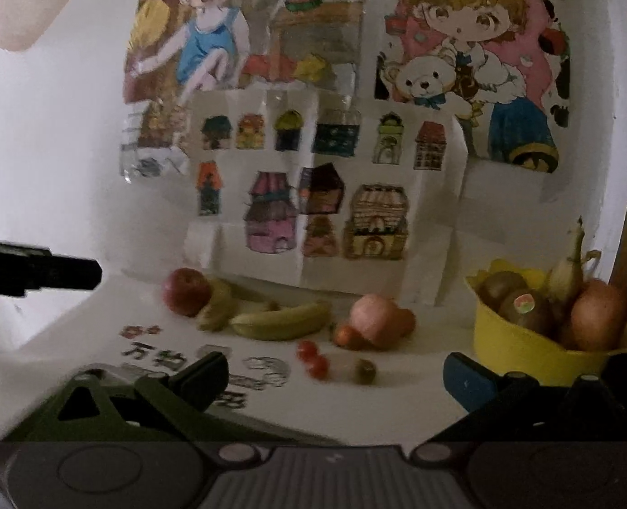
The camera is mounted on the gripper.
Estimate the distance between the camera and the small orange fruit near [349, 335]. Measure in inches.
15.0 inches
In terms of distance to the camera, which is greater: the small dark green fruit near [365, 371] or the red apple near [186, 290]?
The red apple
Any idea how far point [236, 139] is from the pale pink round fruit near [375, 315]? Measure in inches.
11.5 inches
